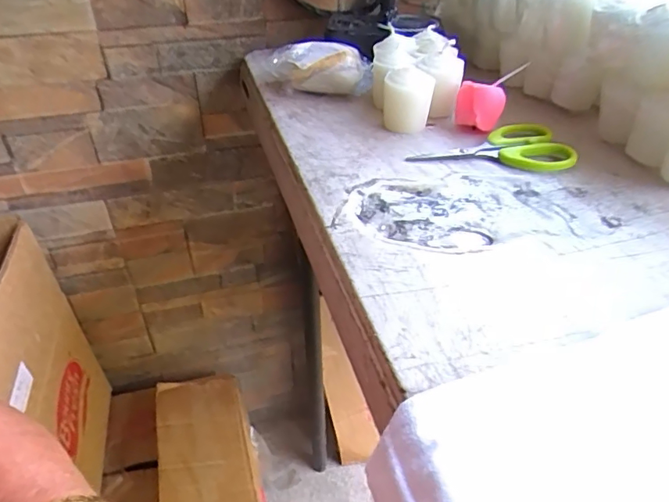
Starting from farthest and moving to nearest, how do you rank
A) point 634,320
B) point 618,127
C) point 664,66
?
1. point 618,127
2. point 664,66
3. point 634,320

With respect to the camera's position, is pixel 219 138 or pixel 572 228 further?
pixel 219 138

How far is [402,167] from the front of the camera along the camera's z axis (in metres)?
0.36

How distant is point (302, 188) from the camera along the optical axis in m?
0.35

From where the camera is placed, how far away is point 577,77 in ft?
1.36

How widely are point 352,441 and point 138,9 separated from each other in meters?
0.77

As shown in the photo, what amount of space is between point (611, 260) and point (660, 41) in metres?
0.17

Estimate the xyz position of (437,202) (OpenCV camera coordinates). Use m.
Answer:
(0.067, -0.031, 0.332)

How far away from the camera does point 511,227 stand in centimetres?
30.8

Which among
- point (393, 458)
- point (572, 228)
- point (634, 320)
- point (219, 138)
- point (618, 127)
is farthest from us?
point (219, 138)

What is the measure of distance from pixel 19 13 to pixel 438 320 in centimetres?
56.0

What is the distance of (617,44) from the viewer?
365mm

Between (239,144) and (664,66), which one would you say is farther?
(239,144)

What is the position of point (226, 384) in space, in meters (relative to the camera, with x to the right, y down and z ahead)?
(-0.187, 0.230, 0.876)

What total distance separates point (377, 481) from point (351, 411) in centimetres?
75.0

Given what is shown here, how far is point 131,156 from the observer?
0.66 metres

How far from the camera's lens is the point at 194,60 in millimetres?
614

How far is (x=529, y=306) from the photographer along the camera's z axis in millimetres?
243

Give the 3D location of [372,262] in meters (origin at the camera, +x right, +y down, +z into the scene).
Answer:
(0.021, 0.006, 0.280)

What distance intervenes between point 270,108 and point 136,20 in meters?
0.23

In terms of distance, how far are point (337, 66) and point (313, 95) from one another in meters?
0.04

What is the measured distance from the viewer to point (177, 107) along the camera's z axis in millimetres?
640
